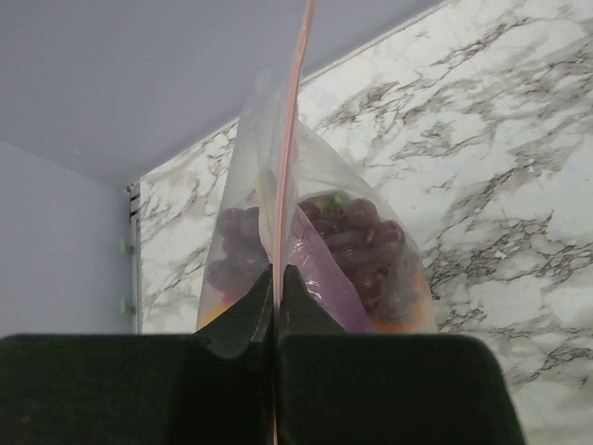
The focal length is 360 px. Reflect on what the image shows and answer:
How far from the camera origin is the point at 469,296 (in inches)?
13.07

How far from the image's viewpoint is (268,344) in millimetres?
72

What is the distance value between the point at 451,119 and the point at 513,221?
0.423 feet

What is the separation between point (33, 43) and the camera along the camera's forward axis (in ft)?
1.283

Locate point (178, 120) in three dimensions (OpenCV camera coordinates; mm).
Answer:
(-180, -158, 538)

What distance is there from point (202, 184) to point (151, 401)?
53.4cm

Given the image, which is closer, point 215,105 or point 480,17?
point 480,17

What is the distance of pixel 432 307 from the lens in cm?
34.2

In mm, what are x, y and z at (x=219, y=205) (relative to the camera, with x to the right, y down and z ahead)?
(-113, -31, 513)

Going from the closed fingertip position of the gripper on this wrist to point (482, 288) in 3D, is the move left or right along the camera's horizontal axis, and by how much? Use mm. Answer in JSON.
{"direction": "right", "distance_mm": 173}

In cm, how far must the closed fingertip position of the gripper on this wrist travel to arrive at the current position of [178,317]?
38.8

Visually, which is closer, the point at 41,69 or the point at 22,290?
the point at 41,69

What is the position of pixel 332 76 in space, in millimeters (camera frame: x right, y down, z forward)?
(44, -201, 484)

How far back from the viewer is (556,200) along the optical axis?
321 millimetres

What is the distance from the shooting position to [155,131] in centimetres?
54.8

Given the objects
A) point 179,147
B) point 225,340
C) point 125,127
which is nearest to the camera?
point 225,340

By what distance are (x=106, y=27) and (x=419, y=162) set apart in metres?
0.372

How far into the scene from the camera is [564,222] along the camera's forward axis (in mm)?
313

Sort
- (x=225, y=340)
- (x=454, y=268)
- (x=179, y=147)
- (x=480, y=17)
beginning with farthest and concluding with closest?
(x=179, y=147) > (x=480, y=17) > (x=454, y=268) > (x=225, y=340)

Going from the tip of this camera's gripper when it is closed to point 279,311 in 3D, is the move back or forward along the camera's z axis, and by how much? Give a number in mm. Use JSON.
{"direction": "back", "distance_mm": 54}

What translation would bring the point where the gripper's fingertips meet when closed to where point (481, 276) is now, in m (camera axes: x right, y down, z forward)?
(0.174, 0.027, 0.183)

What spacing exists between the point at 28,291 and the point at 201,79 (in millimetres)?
352

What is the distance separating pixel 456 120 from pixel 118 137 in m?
0.468

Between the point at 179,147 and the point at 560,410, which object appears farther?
the point at 179,147

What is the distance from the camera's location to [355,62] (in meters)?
0.473

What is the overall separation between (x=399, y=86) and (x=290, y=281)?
0.381 metres

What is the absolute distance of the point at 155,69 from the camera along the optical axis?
45.1cm
